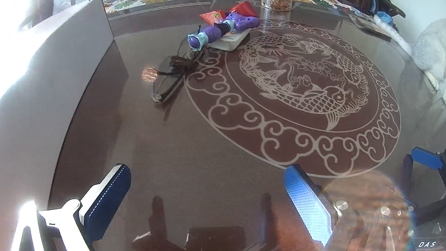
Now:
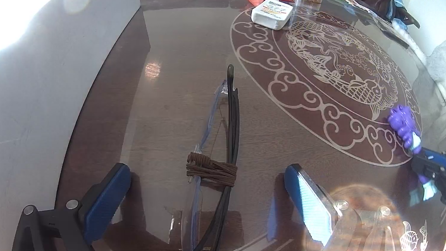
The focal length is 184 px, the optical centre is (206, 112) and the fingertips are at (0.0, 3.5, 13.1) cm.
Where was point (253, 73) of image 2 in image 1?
[197, 99]
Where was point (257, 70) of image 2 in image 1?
[201, 97]
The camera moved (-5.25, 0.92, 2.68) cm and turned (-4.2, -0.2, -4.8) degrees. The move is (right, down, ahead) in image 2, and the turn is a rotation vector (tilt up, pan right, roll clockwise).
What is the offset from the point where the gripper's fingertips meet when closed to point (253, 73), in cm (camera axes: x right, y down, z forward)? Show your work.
Match in image 1: (197, 99)
Lens distortion: small
With the camera's turn undone = (197, 99) rotated by (4.2, 0.2, 4.8) degrees = (199, 85)
Shift in x = 199 − 253 = -54 px
Pixels from centre = 199 − 206 = -7 px
Depth = (focal length × move right − pixels from centre × move ahead) / shift = (184 × (-5.25) − (-7) × 2.68) / (-54) = (-966 − (-18.76)) / (-54) = -947.24 / (-54) = 17.5 cm
Right of the camera ≈ 4.7 cm
Down from the camera ≈ -3.9 cm
Offset = (right, down, depth) − fingertips = (4.7, -3.9, 17.5) − (0.0, 3.5, 13.1) = (4.7, -7.4, 4.4) cm
If I closed now, would that point be between the fingertips? no
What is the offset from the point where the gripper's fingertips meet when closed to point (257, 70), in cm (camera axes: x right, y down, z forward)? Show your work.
Match in image 1: (201, 97)
Lens distortion: small
With the camera's turn undone = (201, 97) rotated by (4.2, 0.2, 4.8) degrees = (203, 83)
Shift in x = 203 − 257 = -54 px
Pixels from centre = 203 − 206 = -3 px
Depth = (focal length × move right − pixels from centre × move ahead) / shift = (184 × (-5.25) − (-3) × 2.68) / (-54) = (-966 − (-8.04)) / (-54) = -957.96 / (-54) = 17.7 cm
Right of the camera ≈ 5.2 cm
Down from the camera ≈ -4.2 cm
Offset = (right, down, depth) − fingertips = (5.2, -4.2, 17.7) − (0.0, 3.5, 13.1) = (5.2, -7.7, 4.6) cm
If I closed now, would that point be between the fingertips? no
